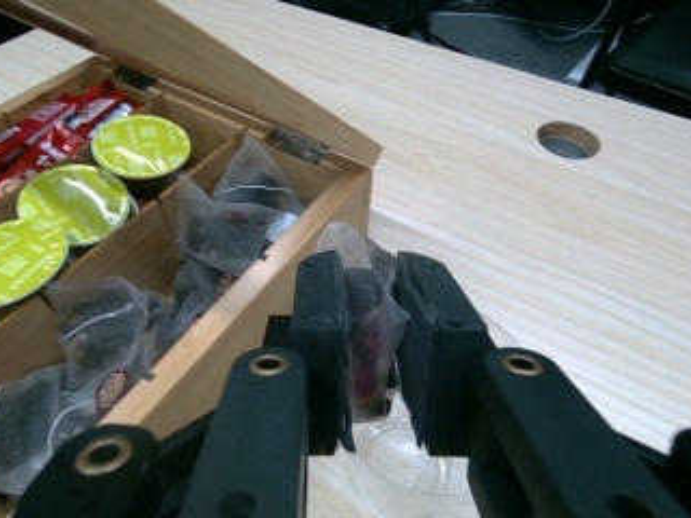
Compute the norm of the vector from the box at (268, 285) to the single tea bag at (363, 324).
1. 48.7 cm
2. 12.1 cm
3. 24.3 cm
2
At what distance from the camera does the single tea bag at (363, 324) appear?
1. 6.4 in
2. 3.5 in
2
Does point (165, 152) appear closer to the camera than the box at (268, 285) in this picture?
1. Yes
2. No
2
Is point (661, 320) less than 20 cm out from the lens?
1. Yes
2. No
2
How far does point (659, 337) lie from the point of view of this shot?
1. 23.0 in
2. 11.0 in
2
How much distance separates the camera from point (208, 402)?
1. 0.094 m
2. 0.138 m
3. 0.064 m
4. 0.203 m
4
